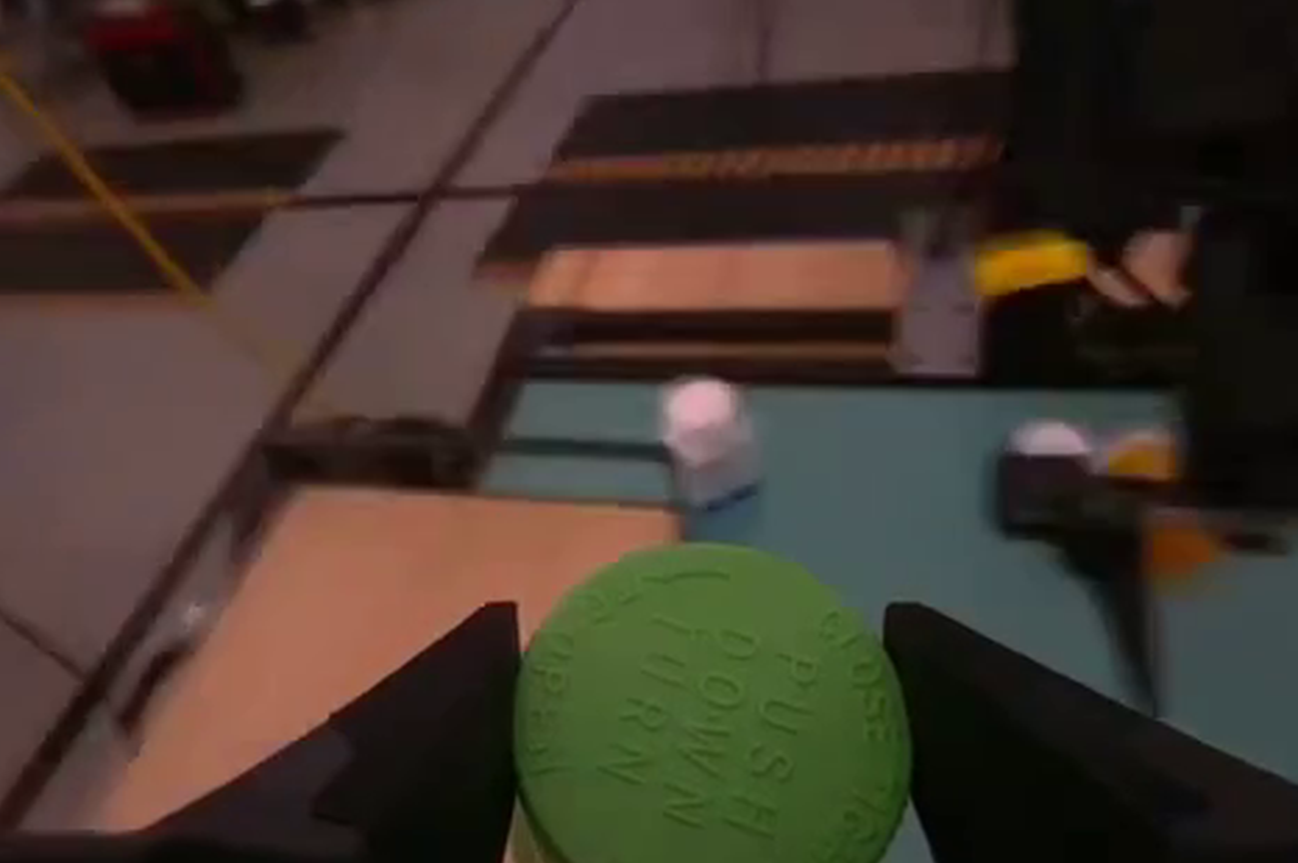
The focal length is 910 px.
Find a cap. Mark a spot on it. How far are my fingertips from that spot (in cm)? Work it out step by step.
Where the fingertips would meet: at (709, 650), depth ≈ 11.0 cm
Cap: at (708, 750), depth ≈ 8.9 cm
Forward = object depth - fingertip depth = 8.9 - 11.0 = -2.1 cm
Right of the fingertips ≈ -0.2 cm
Down from the fingertips ≈ 0.6 cm
Straight-line distance = √(forward² + right² + down²) = √((-2.1)² + (-0.2)² + 0.6²) = 2.2 cm
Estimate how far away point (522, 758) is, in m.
0.09
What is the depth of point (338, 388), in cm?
223.7
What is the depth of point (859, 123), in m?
2.45
